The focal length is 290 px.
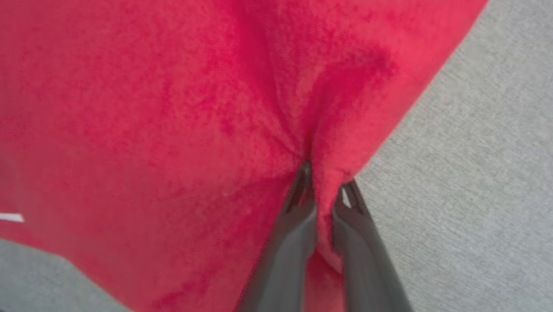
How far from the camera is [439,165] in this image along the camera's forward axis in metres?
0.151

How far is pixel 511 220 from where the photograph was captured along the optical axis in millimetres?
157

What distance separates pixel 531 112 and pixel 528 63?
1.17 inches

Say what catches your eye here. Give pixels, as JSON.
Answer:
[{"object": "garment", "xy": [142, 78]}]

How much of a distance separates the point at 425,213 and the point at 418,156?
0.032 m

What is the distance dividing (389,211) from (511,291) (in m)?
0.097

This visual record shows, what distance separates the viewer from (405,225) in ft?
0.504

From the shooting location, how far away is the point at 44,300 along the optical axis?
15.4cm

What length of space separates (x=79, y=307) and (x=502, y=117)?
247 millimetres

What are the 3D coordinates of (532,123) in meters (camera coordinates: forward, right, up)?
(0.155, 0.154, 0.019)

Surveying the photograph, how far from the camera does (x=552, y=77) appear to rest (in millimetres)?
156

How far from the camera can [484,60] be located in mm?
151

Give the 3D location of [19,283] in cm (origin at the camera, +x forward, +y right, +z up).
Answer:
(15.3, -12.4, -6.2)

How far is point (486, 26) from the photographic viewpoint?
15.0 cm

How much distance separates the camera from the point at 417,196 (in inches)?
6.00
